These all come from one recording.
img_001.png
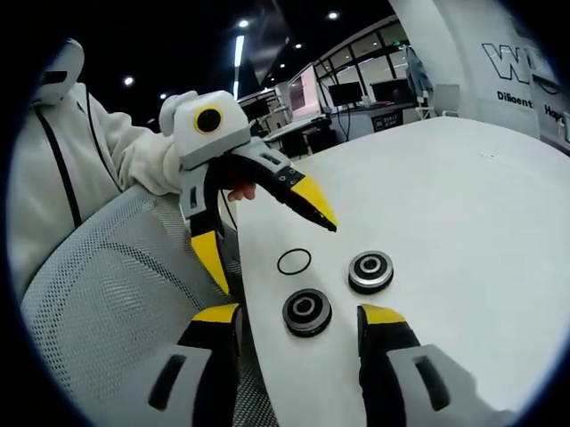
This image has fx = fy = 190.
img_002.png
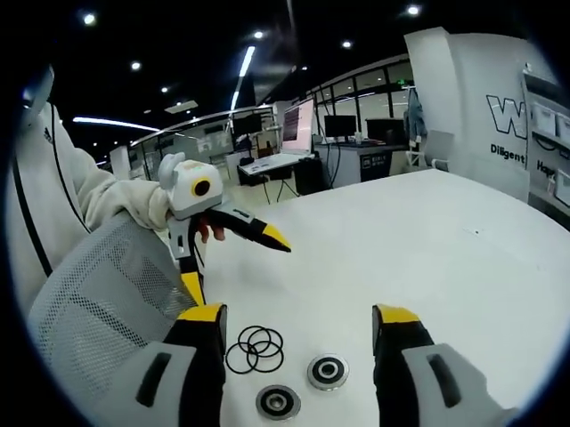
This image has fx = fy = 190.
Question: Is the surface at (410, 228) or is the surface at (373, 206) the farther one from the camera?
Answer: surface at (373, 206)

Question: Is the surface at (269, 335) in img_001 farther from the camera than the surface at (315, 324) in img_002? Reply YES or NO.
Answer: NO

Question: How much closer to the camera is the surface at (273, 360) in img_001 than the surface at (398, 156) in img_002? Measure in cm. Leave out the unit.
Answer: 190.2

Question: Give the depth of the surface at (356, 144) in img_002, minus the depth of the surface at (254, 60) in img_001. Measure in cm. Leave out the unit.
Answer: 142.5

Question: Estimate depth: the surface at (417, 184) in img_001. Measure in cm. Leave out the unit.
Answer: 26.9

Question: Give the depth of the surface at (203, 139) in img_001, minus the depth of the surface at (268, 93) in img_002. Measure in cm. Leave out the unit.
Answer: -52.6

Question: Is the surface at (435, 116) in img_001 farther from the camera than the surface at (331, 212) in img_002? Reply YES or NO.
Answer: YES

